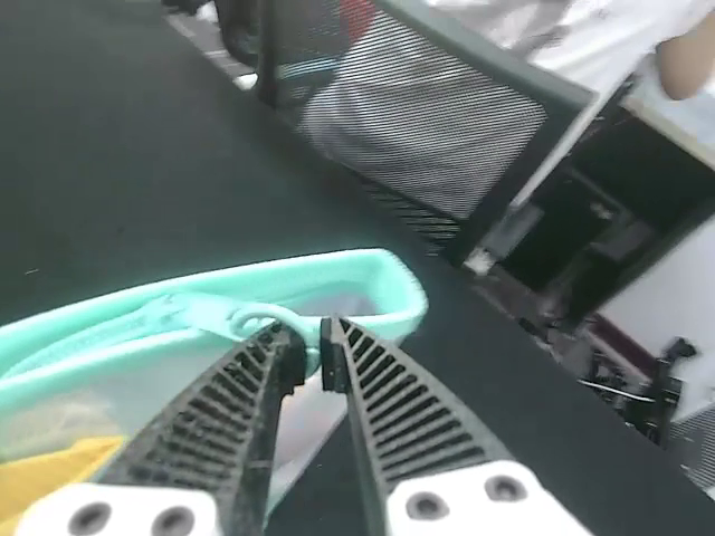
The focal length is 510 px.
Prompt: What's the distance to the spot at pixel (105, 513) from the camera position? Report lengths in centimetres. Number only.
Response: 7.4

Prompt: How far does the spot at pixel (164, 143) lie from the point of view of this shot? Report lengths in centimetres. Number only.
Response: 50.2

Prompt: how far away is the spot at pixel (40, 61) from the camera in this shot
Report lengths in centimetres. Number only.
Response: 52.2

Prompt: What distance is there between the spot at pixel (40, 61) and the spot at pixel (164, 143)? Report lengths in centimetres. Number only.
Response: 16.3

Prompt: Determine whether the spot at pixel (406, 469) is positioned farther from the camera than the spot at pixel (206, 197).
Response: No.

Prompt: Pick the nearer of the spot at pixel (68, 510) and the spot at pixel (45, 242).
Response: spot at pixel (68, 510)

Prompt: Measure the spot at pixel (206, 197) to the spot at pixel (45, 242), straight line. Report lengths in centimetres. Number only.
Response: 14.1

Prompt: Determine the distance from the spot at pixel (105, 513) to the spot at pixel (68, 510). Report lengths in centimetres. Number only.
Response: 0.5

